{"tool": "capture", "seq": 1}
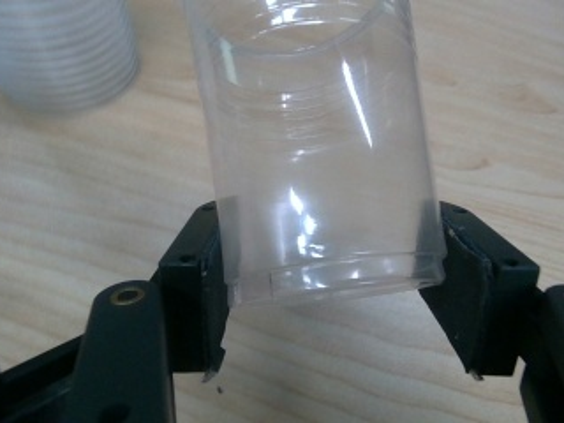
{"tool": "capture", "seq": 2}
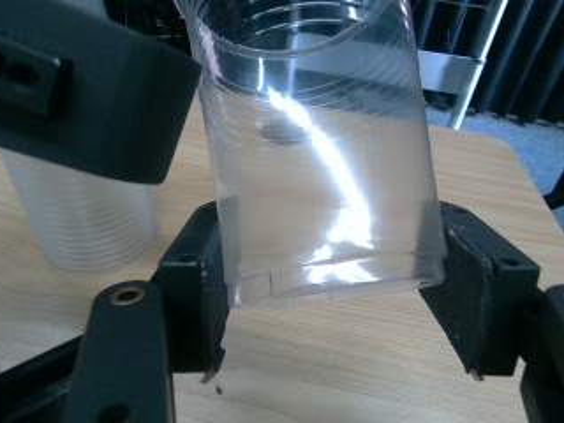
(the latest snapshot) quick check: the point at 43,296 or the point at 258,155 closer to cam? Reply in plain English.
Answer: That's the point at 258,155.
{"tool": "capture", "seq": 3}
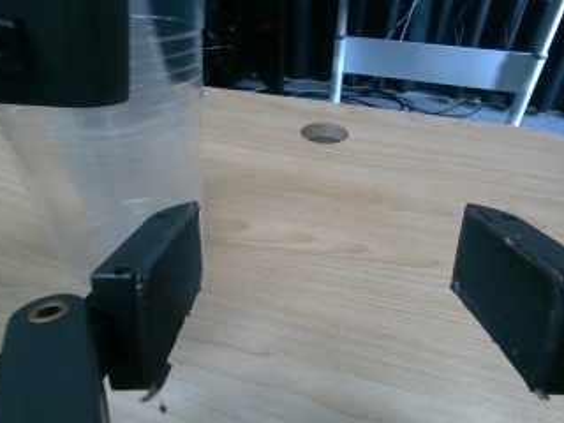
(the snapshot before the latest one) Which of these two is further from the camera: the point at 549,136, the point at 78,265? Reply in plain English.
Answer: The point at 549,136 is further away.
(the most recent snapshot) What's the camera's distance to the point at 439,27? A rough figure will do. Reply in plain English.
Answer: It's 173 centimeters away.
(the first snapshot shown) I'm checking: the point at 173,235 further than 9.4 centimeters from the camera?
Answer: yes
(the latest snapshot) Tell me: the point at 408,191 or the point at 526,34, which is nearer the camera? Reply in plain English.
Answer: The point at 408,191.
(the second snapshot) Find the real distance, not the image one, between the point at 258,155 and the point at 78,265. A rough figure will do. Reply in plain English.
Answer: They're about 19 centimeters apart.
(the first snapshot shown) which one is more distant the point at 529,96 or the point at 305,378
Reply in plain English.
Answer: The point at 529,96 is further away.
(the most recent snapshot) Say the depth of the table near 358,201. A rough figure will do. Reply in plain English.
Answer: The table near 358,201 sits about 30 centimeters away.
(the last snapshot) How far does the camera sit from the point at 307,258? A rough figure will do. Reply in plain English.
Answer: About 25 centimeters.
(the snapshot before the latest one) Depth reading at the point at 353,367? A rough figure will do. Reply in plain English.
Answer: It's 20 centimeters away.
